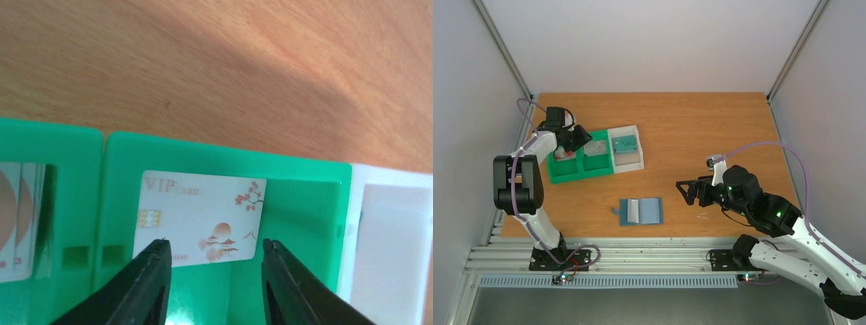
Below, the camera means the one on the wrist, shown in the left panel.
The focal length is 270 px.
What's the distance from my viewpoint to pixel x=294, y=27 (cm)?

21.5 centimetres

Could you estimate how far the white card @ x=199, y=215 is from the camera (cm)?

14.9 centimetres

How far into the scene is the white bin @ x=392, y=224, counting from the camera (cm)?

21.8 centimetres

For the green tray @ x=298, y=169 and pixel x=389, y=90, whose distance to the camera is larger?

pixel x=389, y=90

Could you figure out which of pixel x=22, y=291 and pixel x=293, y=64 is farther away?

pixel x=293, y=64

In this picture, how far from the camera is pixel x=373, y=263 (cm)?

22.7 centimetres

